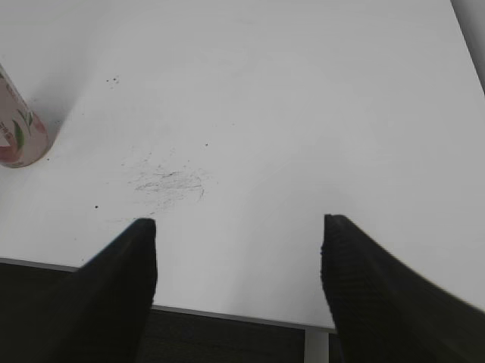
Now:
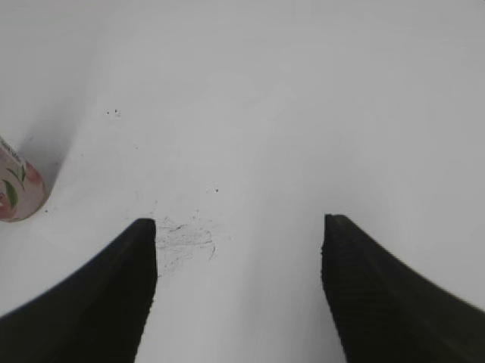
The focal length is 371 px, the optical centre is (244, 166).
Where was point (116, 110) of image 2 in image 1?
[115, 79]
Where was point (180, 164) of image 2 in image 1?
[174, 123]
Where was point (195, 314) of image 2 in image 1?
[184, 244]
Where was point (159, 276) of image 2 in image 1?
[152, 213]
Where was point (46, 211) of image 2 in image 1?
[48, 159]
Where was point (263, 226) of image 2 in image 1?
[248, 174]
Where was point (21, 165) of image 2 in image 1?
[29, 111]
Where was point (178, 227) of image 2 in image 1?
[170, 174]
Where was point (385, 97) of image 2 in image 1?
[358, 73]
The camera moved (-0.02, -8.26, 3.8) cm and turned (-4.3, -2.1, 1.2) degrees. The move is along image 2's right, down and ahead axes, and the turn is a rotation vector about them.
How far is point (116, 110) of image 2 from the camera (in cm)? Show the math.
Same point in image 1: (115, 79)
Lens distortion: small
Corrected for the turn = (115, 79) rotated by (4.3, 2.1, -1.2) degrees = (126, 53)
Parallax in y = 53 - 110 = -57 px
Pixels from centre = 53 - 166 = -113 px
Depth = (focal length * move down - pixels from centre * move ahead) / parallax = (371 * (-8.26) - (-113) * 3.8) / (-57) = (-3064.46 - (-429.4)) / (-57) = -2635.06 / (-57) = 46.2 cm
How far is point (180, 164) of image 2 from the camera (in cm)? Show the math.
Same point in image 1: (174, 123)
Lens distortion: small
Corrected for the turn = (174, 123) rotated by (4.3, 2.1, -1.2) degrees = (186, 96)
Parallax in y = 96 - 164 = -68 px
Pixels from centre = 96 - 166 = -70 px
Depth = (focal length * move down - pixels from centre * move ahead) / parallax = (371 * (-8.26) - (-70) * 3.8) / (-68) = (-3064.46 - (-266)) / (-68) = -2798.46 / (-68) = 41.2 cm
